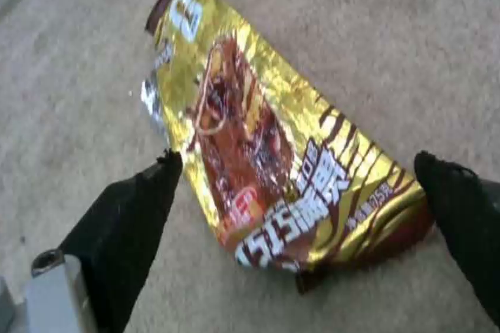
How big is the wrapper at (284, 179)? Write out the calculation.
Physical span ≈ 16.7 cm
Edge pixels: (155, 56), (372, 263)
Span in pixels = √((372 - 155)² + (263 - 56)²) = 300 px
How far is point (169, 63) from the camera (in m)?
0.187
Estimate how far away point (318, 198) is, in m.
0.122
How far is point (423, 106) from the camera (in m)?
0.131
